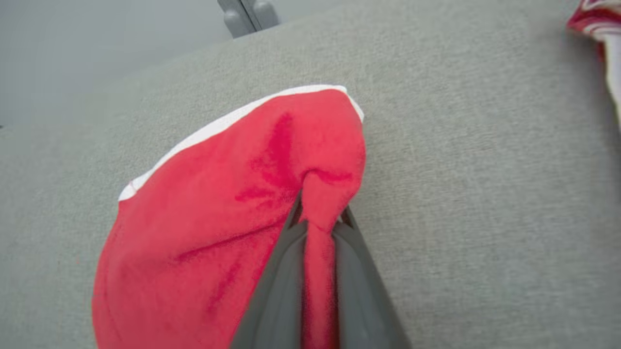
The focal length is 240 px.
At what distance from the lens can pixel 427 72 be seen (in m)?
0.171

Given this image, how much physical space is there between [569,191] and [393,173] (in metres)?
0.093

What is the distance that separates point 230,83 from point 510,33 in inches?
8.90

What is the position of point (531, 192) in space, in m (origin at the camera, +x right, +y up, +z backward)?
(0.123, -0.010, -0.129)

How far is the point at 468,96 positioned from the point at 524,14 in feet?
0.299

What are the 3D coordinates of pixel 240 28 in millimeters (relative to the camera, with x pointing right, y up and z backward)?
(-151, 317, -518)

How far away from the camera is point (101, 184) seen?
210mm

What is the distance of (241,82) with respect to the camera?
21.7 centimetres

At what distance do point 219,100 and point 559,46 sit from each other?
0.853 feet

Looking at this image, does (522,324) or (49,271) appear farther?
(49,271)

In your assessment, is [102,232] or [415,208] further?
[102,232]

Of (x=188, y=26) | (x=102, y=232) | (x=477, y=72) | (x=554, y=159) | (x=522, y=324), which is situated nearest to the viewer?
(x=522, y=324)

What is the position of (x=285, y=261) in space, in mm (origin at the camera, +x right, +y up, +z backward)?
(-7, -25, -69)

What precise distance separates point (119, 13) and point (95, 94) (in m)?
0.338

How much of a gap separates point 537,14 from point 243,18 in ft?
1.668

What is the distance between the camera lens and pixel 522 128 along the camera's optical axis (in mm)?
142

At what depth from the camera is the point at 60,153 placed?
9.76 inches

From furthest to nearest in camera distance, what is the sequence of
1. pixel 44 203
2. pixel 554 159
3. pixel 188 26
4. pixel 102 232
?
1. pixel 188 26
2. pixel 44 203
3. pixel 102 232
4. pixel 554 159

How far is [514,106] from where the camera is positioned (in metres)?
0.147

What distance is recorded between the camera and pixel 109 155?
22.2 cm

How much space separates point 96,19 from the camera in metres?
0.482

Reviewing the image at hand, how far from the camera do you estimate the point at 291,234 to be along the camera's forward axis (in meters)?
0.077
